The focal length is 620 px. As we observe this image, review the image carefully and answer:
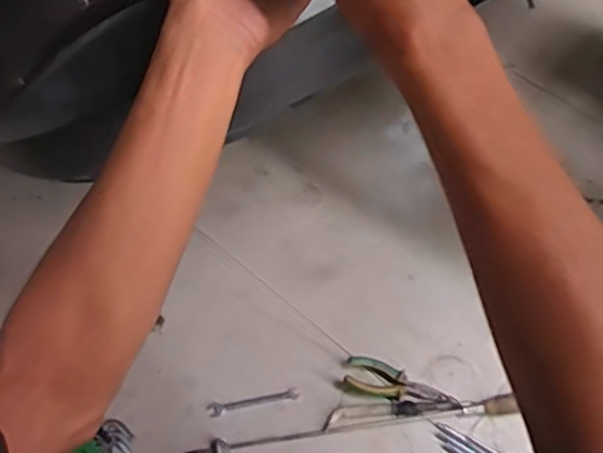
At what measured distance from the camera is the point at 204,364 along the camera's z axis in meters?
0.923

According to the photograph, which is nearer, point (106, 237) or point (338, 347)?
point (106, 237)

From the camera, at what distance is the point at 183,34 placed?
373 millimetres

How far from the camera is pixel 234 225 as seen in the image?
100.5 centimetres

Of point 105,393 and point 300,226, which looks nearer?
point 105,393

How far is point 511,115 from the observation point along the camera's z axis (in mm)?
308

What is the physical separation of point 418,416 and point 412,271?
0.751 feet

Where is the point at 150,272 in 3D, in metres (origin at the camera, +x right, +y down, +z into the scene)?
(-0.095, 0.029, 0.393)

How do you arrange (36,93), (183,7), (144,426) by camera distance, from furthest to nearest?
(144,426) → (36,93) → (183,7)

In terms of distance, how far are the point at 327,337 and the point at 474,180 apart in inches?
25.95

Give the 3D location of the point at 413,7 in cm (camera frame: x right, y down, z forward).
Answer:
(5.8, -11.3, 32.0)

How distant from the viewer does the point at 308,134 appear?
1057 millimetres

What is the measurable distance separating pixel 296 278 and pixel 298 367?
0.142 metres

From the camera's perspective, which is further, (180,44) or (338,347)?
(338,347)

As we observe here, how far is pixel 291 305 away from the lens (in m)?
0.962

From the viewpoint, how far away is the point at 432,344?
3.026ft

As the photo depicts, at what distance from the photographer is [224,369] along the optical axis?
919 millimetres

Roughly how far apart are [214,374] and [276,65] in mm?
529

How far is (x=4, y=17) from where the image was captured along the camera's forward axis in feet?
2.083

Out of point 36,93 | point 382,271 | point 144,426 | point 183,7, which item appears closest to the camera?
point 183,7

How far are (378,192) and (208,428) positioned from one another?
0.460 m

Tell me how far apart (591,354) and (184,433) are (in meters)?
0.713

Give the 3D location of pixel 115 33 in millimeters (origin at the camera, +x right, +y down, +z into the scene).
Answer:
(-140, -145, 469)
